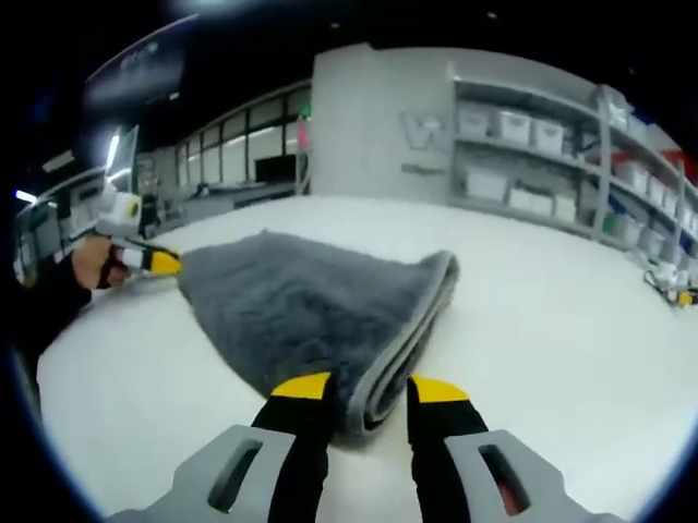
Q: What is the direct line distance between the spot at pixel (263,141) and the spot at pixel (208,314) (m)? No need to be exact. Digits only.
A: 4.55
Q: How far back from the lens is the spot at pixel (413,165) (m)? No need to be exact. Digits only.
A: 2.35
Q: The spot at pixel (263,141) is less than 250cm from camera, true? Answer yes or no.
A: no
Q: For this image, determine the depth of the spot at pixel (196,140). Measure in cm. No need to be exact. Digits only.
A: 405
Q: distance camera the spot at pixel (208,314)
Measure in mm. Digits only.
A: 166
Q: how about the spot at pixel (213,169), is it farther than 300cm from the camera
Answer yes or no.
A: yes
